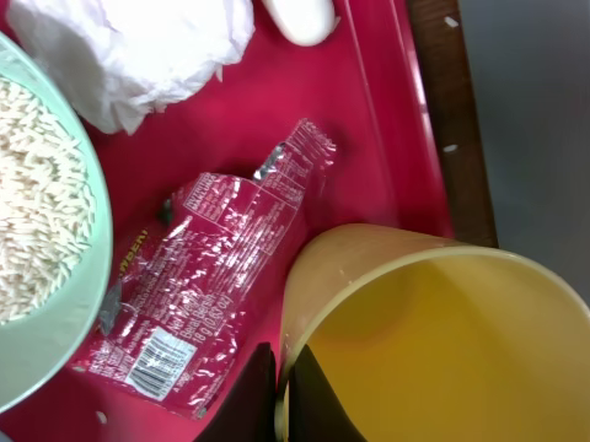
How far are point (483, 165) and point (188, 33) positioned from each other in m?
0.138

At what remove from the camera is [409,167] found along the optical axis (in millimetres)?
164

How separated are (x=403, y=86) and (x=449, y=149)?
0.042 meters

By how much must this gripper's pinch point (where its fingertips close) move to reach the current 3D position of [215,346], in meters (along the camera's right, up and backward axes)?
(-0.026, -0.013, -0.052)

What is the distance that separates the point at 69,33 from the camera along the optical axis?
11.4 cm

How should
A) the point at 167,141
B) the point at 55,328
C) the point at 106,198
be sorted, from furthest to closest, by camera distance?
the point at 167,141 → the point at 55,328 → the point at 106,198

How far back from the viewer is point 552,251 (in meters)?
0.163

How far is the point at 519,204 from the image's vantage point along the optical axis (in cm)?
17.2

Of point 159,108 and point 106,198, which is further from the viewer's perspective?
point 159,108

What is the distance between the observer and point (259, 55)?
0.150 meters

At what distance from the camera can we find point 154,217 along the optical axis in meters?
0.140

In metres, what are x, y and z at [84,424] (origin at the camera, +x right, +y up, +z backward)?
(-0.088, -0.085, -0.163)

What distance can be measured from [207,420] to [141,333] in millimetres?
58

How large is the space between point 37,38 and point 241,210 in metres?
0.080

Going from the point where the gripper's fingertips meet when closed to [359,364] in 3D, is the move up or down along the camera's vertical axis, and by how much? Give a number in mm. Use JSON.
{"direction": "down", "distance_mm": 21}

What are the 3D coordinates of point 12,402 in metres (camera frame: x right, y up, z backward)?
(-0.079, -0.051, -0.109)

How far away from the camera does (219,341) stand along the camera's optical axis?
0.481ft

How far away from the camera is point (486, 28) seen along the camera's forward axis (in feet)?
0.513

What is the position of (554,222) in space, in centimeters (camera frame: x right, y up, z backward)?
(10.2, -0.1, -15.8)

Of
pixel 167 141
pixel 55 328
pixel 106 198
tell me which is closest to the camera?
pixel 106 198

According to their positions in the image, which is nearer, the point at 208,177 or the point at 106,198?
the point at 106,198

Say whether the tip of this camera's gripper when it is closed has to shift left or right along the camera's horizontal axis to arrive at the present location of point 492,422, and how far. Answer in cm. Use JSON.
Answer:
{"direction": "right", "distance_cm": 6.0}

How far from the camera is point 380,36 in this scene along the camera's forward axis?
0.494ft

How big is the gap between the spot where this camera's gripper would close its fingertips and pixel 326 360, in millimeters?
64

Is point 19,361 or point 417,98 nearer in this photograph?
point 19,361

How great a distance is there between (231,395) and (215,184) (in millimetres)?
79
